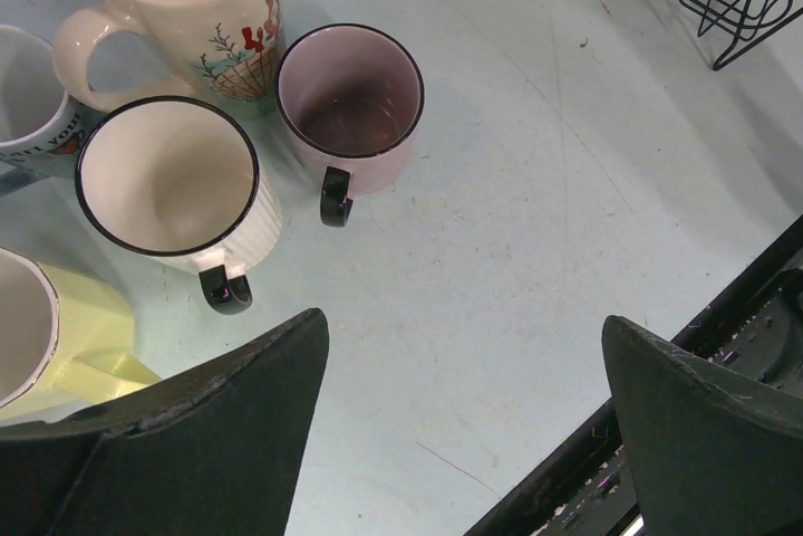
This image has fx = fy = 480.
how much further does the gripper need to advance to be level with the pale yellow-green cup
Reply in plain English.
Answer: Around 41 mm to go.
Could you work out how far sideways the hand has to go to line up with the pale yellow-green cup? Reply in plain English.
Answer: From here, 184 mm left.
